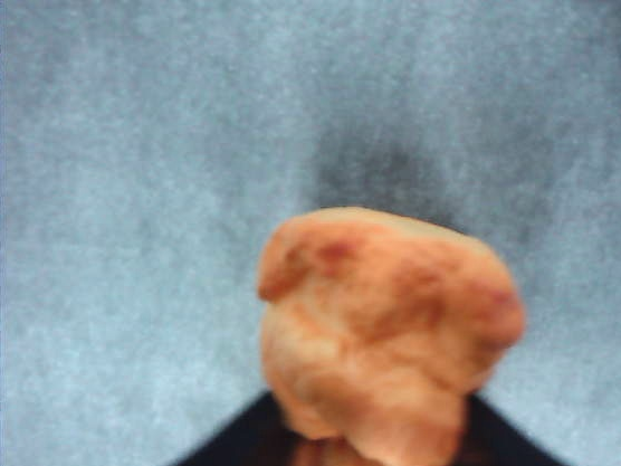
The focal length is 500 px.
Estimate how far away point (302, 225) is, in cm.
9.6
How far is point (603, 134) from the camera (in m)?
0.117
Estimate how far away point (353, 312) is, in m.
0.087
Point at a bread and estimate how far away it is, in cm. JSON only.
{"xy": [394, 312], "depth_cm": 8.7}
